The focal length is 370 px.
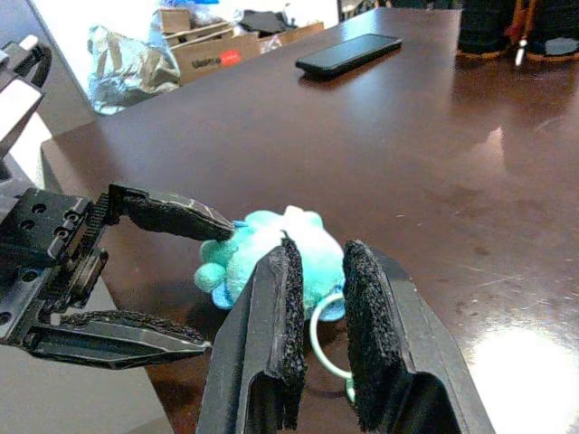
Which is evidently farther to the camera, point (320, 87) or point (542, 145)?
point (320, 87)

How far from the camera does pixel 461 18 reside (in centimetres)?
45.0

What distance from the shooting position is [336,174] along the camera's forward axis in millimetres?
307

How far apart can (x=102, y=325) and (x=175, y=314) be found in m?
0.052

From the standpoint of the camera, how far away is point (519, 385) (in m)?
0.152

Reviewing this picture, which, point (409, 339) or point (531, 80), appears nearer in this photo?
point (409, 339)

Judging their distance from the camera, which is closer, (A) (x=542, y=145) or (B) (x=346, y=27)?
(A) (x=542, y=145)

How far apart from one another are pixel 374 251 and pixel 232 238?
0.418ft

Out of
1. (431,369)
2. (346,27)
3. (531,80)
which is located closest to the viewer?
(431,369)

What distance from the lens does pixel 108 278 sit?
9.73 inches

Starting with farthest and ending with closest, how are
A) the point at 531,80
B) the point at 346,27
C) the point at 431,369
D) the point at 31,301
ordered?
the point at 346,27 → the point at 531,80 → the point at 31,301 → the point at 431,369

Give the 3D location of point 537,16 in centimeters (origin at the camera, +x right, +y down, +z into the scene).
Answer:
(27.3, -21.2, 40.0)

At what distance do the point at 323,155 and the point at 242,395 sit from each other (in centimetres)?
28.9

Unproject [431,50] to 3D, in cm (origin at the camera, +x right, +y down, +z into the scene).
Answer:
(19.8, -22.3, 50.4)

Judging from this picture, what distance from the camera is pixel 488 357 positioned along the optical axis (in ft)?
0.540

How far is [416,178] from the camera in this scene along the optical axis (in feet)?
0.925

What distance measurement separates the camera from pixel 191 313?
20.9cm

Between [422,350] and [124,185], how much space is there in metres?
0.185

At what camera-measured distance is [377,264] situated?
0.294 feet

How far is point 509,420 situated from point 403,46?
0.521 m

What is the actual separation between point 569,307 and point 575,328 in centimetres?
1.2

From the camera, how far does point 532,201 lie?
0.786 feet

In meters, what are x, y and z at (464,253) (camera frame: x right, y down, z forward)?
(0.104, 0.024, 0.215)
